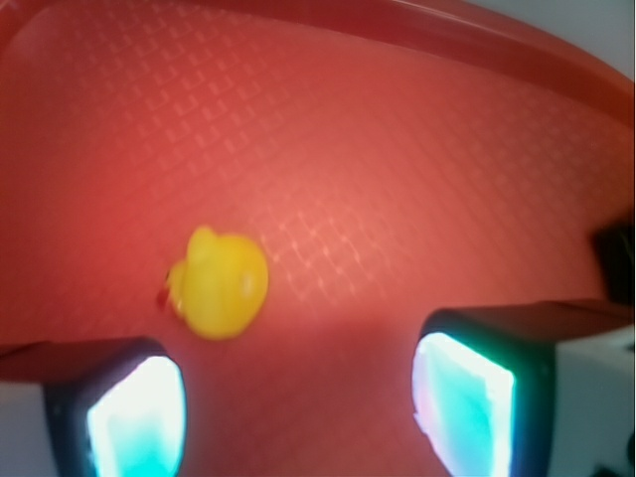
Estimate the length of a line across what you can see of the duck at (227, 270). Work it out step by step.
Physical size: about 3.1 cm
Endpoints: (191, 329), (247, 238)
Size in the image = sqrt((247 - 191)^2 + (329 - 238)^2) = 107 px
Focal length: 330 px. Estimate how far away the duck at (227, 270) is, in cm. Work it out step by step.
Distance from the camera = focal length * physical size / size in the image = 330 * 3.1 / 107 = 9.6 cm
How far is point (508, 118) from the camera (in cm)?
13.6
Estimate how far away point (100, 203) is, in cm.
11.6
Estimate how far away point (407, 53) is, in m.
0.14
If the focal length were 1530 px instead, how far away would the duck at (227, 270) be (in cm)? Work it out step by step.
Distance from the camera = focal length * physical size / size in the image = 1530 * 3.1 / 107 = 44.3 cm
